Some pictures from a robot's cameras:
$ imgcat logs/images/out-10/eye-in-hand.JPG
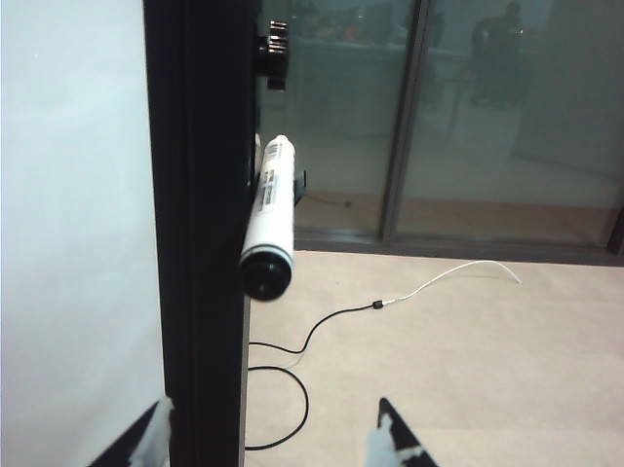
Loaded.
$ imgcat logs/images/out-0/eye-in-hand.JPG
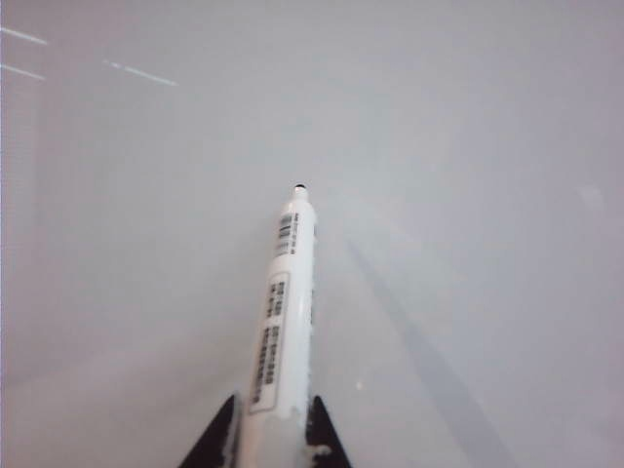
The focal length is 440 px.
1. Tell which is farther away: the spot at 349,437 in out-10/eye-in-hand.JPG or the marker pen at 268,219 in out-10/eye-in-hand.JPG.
The spot at 349,437 in out-10/eye-in-hand.JPG is farther.
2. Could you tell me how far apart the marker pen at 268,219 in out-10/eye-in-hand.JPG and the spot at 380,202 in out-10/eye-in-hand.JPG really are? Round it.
Around 1.7m.
